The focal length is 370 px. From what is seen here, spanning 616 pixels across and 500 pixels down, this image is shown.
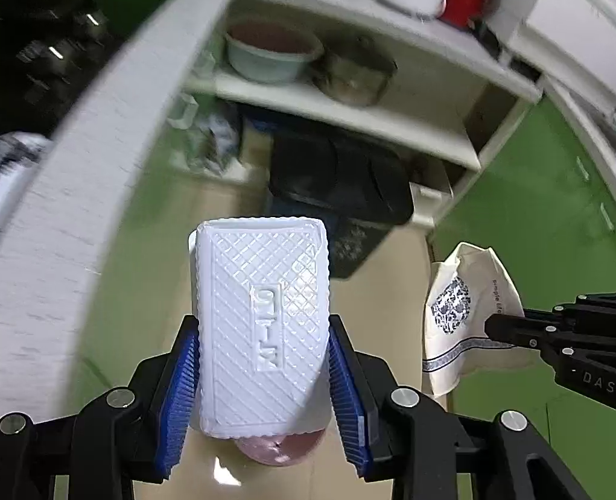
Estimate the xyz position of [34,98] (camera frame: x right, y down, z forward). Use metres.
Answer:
(-0.286, -0.162, 0.290)

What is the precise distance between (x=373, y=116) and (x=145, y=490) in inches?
49.65

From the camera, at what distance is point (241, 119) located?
3.777ft

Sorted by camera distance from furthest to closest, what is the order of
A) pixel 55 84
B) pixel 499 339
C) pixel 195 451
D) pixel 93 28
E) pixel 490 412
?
pixel 490 412 → pixel 195 451 → pixel 93 28 → pixel 55 84 → pixel 499 339

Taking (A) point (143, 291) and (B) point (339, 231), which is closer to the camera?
(A) point (143, 291)

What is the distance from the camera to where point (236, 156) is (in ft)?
4.127

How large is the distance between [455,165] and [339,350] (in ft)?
4.727

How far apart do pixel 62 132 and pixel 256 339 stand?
31.6cm

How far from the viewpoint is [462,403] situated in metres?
1.049

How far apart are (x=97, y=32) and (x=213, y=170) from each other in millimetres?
862

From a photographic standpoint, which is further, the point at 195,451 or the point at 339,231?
the point at 339,231

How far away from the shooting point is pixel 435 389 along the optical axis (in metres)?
0.213

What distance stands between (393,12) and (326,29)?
1.170ft

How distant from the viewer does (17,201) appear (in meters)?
0.232

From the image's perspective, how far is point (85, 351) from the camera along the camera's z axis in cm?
21.7

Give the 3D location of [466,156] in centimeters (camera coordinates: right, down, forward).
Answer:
(55.4, -31.4, 117.5)

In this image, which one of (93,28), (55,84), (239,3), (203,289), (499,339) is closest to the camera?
(203,289)

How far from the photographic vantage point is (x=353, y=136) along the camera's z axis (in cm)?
111.1

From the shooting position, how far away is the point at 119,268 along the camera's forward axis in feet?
0.979

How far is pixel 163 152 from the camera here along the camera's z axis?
0.401 m

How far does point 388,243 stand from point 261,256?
1357 mm

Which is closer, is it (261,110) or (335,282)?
(261,110)

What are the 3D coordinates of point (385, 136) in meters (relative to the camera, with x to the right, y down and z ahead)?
(0.246, -0.346, 1.094)
